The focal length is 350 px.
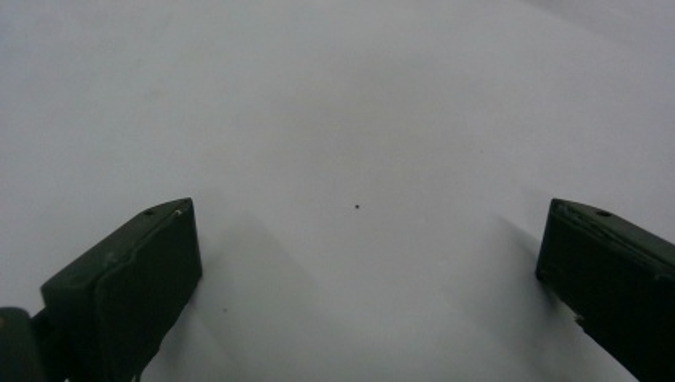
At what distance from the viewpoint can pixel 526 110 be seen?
0.119 metres

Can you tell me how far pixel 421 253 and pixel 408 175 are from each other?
0.082 feet

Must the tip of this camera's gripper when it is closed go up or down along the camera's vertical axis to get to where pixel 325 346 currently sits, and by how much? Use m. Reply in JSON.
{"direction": "down", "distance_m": 0.033}

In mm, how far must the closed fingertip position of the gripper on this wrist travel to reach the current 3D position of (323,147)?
24

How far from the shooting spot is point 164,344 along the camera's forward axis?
88 millimetres

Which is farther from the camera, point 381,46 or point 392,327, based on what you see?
point 381,46

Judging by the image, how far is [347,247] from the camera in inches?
3.89

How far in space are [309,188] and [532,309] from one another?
70mm

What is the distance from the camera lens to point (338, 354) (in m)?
0.087

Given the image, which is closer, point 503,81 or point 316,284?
point 316,284

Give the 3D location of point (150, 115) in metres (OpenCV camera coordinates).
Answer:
(-0.065, -0.026, 0.119)

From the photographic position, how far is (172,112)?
0.120 metres

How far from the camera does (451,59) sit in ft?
0.425

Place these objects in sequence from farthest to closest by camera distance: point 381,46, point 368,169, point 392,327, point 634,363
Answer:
point 381,46 → point 368,169 → point 392,327 → point 634,363

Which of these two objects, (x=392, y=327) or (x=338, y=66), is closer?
(x=392, y=327)

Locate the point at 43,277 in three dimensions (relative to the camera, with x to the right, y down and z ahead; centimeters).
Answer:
(-8.1, 2.4, 9.5)

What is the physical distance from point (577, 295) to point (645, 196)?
0.187 ft

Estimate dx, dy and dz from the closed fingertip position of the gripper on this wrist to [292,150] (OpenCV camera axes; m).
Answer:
(-0.023, -0.020, 0.000)

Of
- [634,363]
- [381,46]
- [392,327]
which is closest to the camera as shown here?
[634,363]

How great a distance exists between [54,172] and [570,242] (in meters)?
0.146

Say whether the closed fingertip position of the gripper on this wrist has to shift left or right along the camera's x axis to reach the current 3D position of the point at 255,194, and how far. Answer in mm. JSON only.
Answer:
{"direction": "left", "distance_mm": 34}

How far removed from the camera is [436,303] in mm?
92

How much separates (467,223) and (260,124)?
0.073 m

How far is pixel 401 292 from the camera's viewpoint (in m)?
0.093

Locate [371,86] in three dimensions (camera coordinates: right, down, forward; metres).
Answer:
(0.012, -0.037, 0.124)

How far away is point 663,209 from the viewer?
0.103 m

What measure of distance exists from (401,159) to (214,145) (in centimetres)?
6.2
